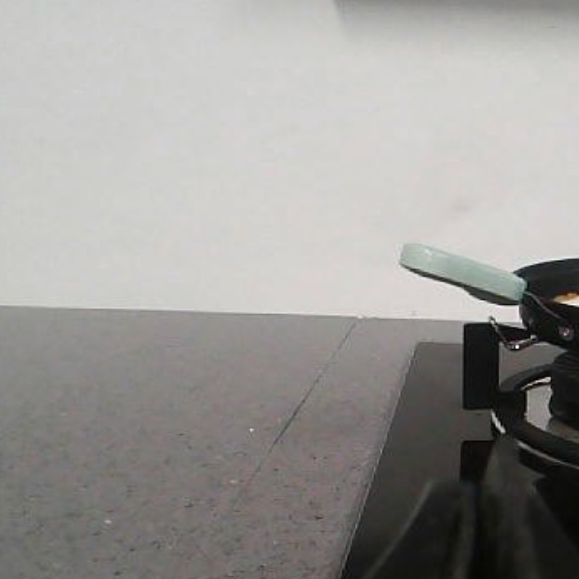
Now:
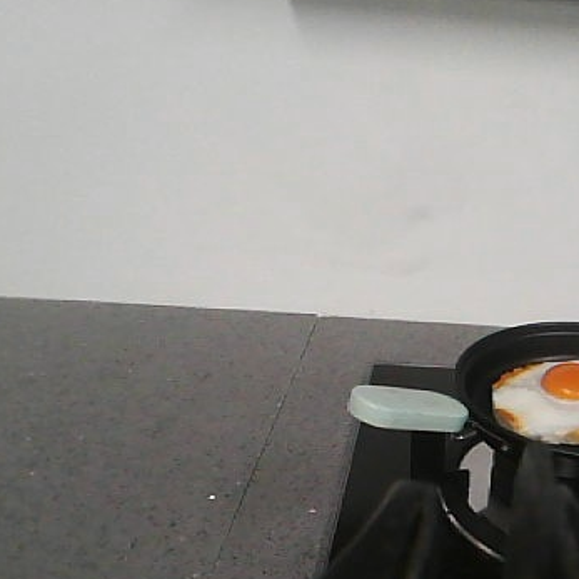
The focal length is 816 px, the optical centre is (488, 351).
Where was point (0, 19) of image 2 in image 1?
[59, 27]
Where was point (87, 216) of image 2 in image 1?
[133, 221]
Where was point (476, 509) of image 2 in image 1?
[536, 425]
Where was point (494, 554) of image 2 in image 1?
[559, 461]
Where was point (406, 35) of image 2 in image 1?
[444, 26]
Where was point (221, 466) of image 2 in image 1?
[262, 411]
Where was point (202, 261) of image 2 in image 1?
[244, 265]
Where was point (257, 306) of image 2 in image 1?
[298, 311]
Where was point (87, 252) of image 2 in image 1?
[131, 260]
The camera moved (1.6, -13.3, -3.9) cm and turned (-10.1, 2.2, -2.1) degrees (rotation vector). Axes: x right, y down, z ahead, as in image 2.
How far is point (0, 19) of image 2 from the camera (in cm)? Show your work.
In image 1: (59, 27)
Lens distortion: small
Corrected for the turn = (59, 27) rotated by (10.1, -2.2, 2.1) degrees = (-9, -183)
Disparity in y = -183 - 19 = -202 px
Pixels from centre = -183 - 351 = -534 px
Depth = (focal length × move down - pixels from centre × move ahead) / disparity = (816 × (-13.3) - (-534) × (-3.9)) / (-202) = (-10852.8 - 2082.6) / (-202) = -12935.4 / (-202) = 64.0 cm
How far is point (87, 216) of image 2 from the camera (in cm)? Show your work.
In image 1: (133, 221)
Lens distortion: small
Corrected for the turn = (133, 221) rotated by (10.1, -2.2, 2.1) degrees = (85, 49)
Disparity in y = 49 - 216 = -167 px
Pixels from centre = 49 - 351 = -302 px
Depth = (focal length × move down - pixels from centre × move ahead) / disparity = (816 × (-13.3) - (-302) × (-3.9)) / (-167) = (-10852.8 - 1177.8) / (-167) = -12030.6 / (-167) = 72.0 cm
